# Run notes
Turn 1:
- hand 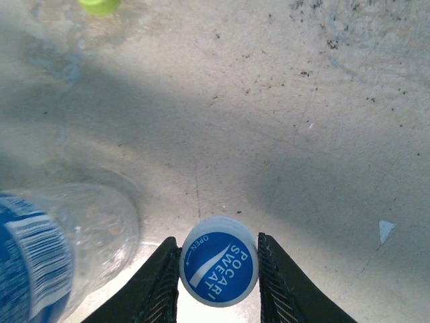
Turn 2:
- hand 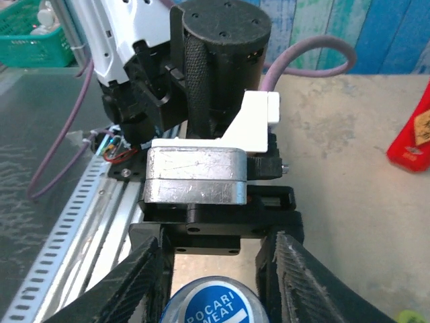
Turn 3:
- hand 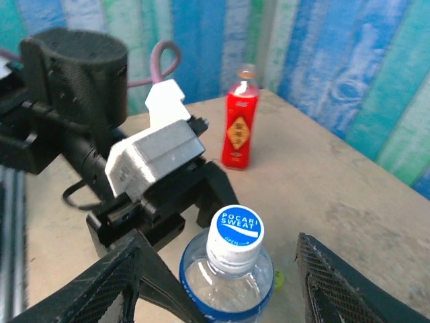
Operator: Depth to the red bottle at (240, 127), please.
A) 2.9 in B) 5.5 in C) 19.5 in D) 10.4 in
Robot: C) 19.5 in
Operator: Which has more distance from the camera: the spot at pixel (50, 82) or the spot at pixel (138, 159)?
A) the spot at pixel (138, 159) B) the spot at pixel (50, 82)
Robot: B) the spot at pixel (50, 82)
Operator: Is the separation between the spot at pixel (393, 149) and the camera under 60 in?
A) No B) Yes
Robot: B) Yes
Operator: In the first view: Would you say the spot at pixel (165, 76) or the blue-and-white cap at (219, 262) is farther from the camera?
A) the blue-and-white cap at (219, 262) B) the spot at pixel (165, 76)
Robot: B) the spot at pixel (165, 76)
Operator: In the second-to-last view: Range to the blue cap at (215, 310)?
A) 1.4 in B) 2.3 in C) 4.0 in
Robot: C) 4.0 in
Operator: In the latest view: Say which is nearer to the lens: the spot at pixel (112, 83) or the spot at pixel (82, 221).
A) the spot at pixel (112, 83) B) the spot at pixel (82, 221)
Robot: A) the spot at pixel (112, 83)
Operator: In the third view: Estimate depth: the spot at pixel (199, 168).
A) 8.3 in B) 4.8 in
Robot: A) 8.3 in
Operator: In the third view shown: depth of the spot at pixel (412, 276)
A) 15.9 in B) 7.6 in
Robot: A) 15.9 in
